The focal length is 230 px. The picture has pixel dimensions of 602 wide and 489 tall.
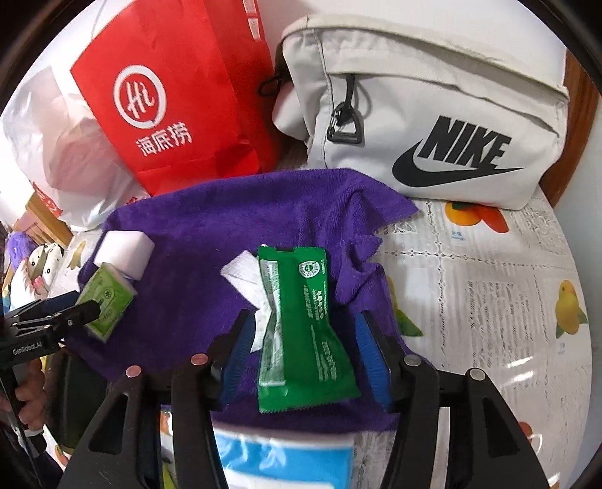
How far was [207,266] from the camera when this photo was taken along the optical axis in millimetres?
208

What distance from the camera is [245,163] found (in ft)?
0.778

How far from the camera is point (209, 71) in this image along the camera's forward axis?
5.66 inches

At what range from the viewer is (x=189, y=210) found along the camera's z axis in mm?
241

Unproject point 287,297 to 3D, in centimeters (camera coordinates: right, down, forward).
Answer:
(-1.2, 2.7, 15.3)

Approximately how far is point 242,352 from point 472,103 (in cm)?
23.9

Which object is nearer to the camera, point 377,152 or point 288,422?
point 288,422

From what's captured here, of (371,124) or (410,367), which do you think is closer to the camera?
(410,367)

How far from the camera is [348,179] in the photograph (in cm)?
19.3

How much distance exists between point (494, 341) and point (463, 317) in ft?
0.125

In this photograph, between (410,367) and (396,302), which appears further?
(396,302)

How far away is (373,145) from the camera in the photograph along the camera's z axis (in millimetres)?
177

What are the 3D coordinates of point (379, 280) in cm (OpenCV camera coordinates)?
(4.7, 1.6, 14.3)

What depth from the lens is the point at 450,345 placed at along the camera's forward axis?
0.462 feet

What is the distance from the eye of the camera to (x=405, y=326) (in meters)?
0.157

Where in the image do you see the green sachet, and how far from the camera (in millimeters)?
(301, 334), 133 millimeters

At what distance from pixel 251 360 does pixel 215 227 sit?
0.477ft

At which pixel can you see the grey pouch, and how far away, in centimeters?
(432, 125), 14.6 centimeters

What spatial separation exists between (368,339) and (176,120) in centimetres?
26.2
